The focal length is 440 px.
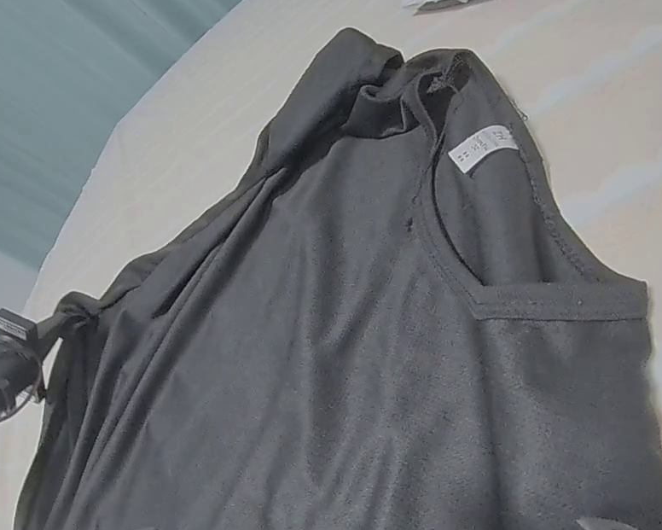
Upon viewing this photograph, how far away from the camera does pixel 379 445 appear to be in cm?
17.2

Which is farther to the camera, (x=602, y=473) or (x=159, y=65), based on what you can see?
(x=159, y=65)

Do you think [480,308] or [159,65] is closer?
[480,308]

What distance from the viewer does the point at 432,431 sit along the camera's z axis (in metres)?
0.162

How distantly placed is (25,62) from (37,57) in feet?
0.225

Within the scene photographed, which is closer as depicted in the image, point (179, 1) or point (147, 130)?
point (147, 130)

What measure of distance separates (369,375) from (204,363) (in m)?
0.140

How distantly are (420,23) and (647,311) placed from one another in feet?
1.044

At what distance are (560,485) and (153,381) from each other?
285mm

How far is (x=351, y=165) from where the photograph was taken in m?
0.290

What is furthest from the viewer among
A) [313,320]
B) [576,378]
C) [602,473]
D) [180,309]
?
[180,309]

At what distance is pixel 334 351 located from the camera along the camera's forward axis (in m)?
0.215

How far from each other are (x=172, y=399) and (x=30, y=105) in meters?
1.930

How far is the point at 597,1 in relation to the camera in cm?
23.1

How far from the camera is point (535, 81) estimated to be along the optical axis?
9.09 inches

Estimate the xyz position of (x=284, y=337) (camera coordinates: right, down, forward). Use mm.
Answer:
(-26, 41, 246)

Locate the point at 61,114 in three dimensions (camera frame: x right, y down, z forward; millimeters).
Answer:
(-1134, -649, 1679)

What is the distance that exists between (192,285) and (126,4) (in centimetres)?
149.8

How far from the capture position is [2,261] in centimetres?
224.9

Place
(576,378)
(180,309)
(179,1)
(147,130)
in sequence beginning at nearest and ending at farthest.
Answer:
(576,378) < (180,309) < (147,130) < (179,1)

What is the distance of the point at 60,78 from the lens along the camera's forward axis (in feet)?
5.092

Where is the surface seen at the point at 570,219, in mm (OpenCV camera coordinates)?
(102, -21, 174)

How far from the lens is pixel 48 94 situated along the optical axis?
1.601 metres
